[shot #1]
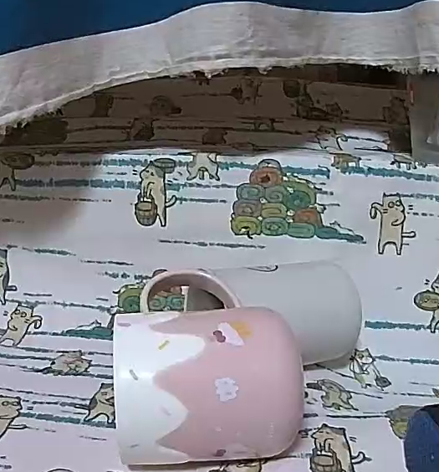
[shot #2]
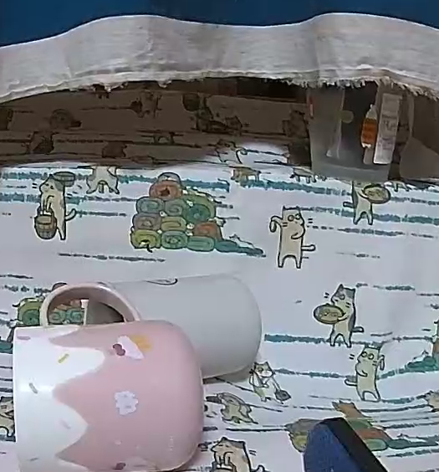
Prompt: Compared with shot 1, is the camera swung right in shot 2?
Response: yes

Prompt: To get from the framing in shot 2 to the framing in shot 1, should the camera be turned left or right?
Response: left

